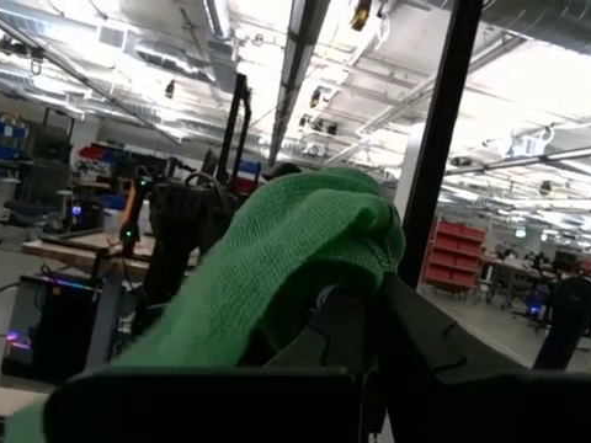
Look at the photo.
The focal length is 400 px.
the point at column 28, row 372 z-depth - 2225mm
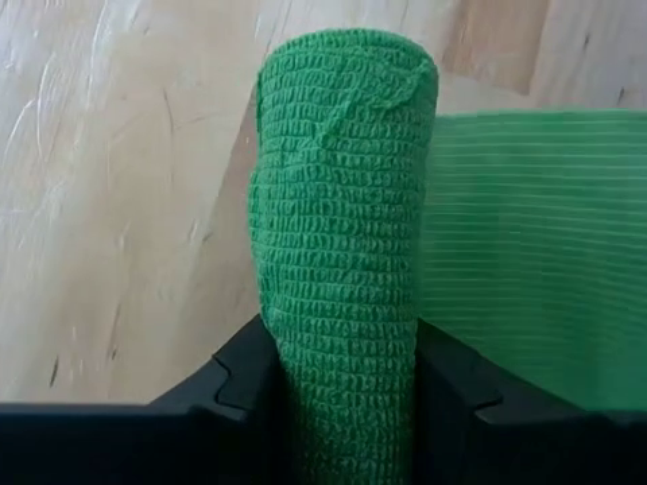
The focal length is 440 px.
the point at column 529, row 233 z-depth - 134mm
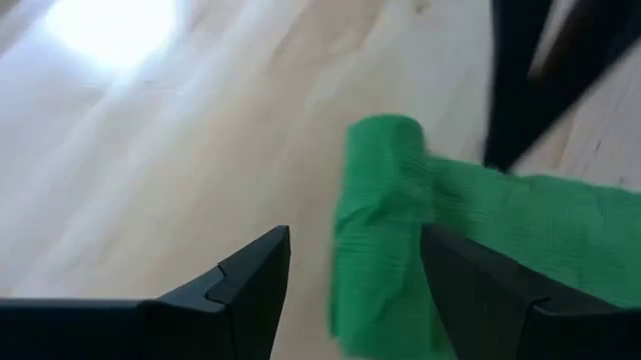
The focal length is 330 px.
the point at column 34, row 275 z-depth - 172mm
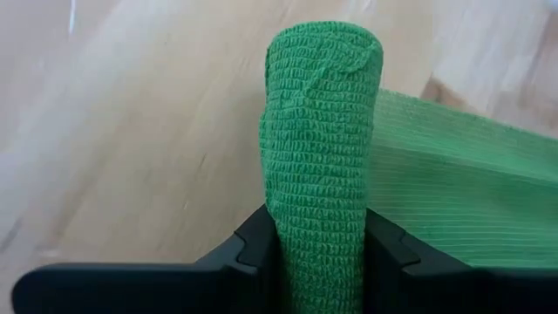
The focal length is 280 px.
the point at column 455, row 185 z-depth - 135mm
